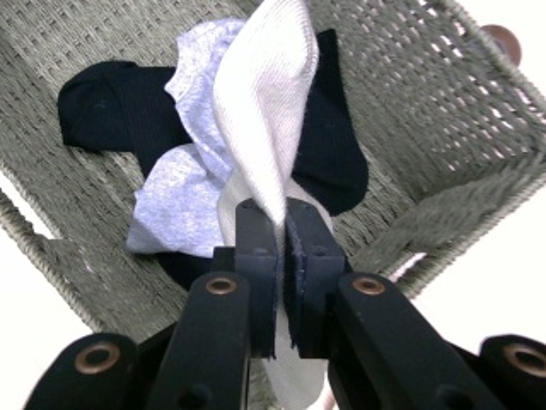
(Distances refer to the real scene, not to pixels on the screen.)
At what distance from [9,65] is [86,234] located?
166 millimetres

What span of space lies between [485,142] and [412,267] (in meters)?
0.108

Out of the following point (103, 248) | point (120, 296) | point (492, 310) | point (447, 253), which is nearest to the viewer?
point (447, 253)

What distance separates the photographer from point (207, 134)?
275 mm

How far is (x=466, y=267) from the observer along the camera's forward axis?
0.324 metres

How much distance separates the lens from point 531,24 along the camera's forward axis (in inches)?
13.37

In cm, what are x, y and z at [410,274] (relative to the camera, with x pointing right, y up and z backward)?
(7.4, -3.8, -20.9)

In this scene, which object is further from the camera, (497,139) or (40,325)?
(40,325)

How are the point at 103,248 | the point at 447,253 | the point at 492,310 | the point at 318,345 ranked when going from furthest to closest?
1. the point at 492,310
2. the point at 103,248
3. the point at 447,253
4. the point at 318,345

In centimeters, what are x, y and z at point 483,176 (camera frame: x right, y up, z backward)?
(13.8, 1.9, -25.8)

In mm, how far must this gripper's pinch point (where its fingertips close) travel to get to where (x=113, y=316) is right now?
142

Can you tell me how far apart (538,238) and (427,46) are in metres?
0.202

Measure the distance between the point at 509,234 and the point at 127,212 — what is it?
12.63 inches

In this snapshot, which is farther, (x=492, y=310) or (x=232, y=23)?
(x=492, y=310)

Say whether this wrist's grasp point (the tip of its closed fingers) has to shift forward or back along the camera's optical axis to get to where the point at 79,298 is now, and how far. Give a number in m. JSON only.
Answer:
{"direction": "forward", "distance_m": 0.072}

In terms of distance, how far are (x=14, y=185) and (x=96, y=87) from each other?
0.347ft

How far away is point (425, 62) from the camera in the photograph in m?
0.249

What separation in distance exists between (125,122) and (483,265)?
31.9 cm

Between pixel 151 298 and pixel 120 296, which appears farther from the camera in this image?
pixel 151 298

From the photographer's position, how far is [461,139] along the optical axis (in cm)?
27.5

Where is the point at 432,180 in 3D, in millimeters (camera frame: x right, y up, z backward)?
(130, 20, -318)

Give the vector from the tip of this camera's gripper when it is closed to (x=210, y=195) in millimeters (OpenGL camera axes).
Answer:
(-47, 14, -170)

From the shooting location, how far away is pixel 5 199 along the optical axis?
18.8 cm

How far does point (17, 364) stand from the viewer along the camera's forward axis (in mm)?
286

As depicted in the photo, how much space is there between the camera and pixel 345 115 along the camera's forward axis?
313 mm

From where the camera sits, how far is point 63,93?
11.16 inches

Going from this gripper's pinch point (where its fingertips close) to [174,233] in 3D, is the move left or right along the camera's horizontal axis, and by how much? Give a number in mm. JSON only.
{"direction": "left", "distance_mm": 73}
